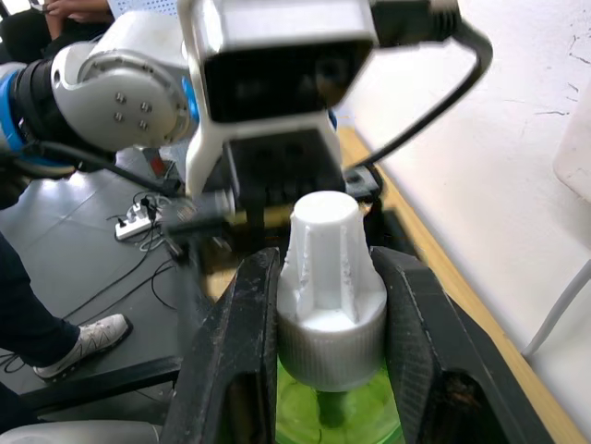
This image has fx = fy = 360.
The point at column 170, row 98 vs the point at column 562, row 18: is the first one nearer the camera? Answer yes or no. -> yes
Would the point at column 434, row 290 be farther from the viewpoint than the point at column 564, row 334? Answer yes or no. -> no
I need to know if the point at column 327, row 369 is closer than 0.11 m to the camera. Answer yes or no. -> yes
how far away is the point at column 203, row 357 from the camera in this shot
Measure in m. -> Close to 0.062 m.
